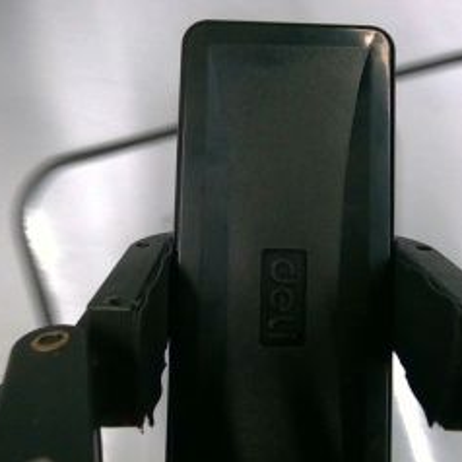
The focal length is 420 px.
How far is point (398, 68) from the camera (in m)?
0.134
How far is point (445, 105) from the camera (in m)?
0.132
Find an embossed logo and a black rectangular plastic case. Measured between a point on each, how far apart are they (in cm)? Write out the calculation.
Embossed logo: at (284, 261), depth ≈ 8.0 cm
Black rectangular plastic case: at (282, 346), depth ≈ 7.8 cm
Offset in the image plane ≈ 1.6 cm
Depth offset = 8.0 - 7.8 = 0.2 cm
Total distance = √(offset in the image plane² + depth offset²) = √(1.6² + 0.2²) = 1.6 cm
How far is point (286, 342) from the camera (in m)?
0.078
